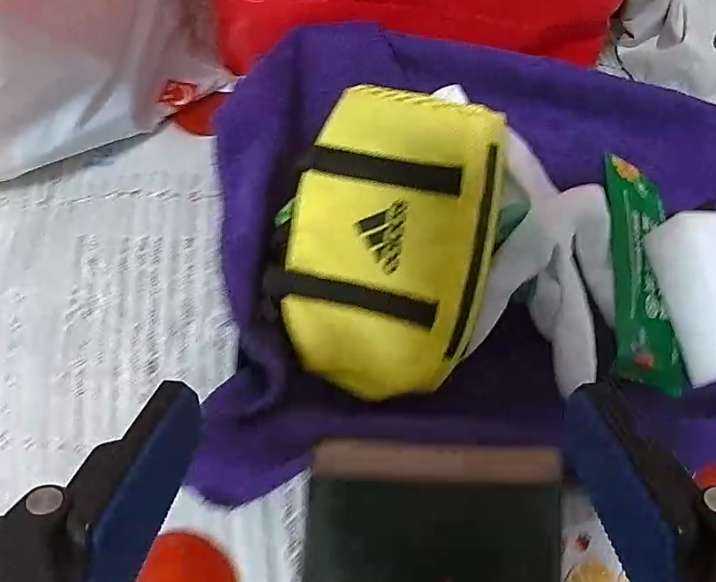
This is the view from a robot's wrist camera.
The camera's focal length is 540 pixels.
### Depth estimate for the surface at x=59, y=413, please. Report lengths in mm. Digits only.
201

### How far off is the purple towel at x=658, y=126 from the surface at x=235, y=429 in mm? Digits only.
292

